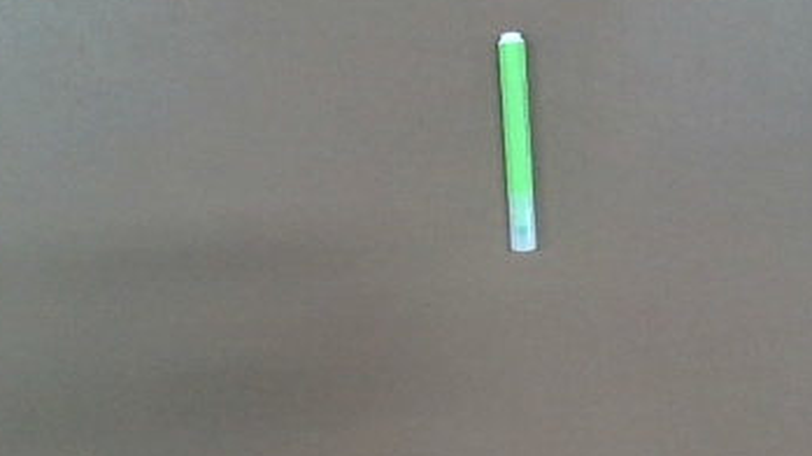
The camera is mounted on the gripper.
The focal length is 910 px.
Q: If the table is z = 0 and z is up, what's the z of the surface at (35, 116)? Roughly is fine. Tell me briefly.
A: It's 0 centimetres up.
